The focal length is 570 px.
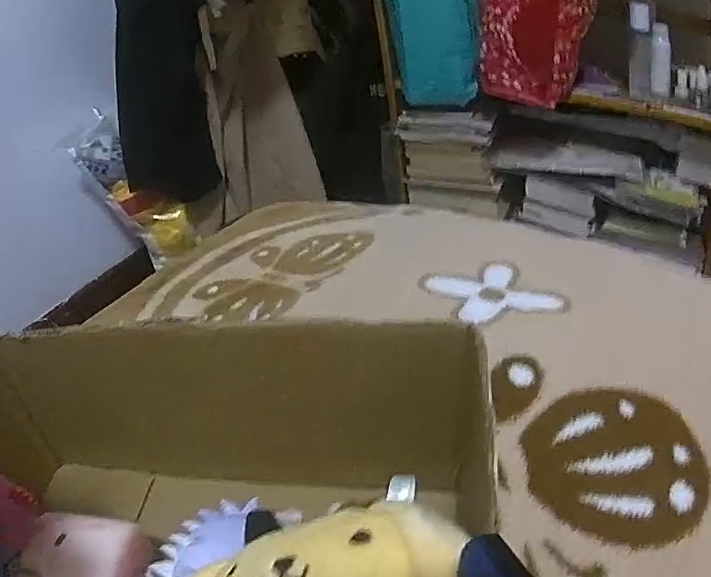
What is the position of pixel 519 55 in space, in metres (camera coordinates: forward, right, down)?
(0.917, 0.302, -0.410)

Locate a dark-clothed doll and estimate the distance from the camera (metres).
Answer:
(223,533), 0.218 metres

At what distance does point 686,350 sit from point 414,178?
867mm

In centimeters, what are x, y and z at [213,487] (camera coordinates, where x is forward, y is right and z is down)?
(29.2, -7.6, 10.9)

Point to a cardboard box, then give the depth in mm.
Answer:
[232,376], 247 mm

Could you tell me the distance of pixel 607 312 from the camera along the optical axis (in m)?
0.409

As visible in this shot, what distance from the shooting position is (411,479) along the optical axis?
0.256m

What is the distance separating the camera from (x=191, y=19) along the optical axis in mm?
969

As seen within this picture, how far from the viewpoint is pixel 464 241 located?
52.1cm

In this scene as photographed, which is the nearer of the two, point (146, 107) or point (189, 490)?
point (189, 490)

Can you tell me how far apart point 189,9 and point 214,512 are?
3.243 ft

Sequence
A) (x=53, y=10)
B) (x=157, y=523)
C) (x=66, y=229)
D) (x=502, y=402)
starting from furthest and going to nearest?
(x=66, y=229) → (x=53, y=10) → (x=502, y=402) → (x=157, y=523)

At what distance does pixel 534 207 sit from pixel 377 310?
2.633ft

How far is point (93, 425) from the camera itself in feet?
0.911

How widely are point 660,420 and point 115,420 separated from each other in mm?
321

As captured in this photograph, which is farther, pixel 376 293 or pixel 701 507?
pixel 376 293

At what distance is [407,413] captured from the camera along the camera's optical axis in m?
0.247

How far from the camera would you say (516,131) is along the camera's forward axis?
110.7cm

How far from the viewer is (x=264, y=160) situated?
117.7cm
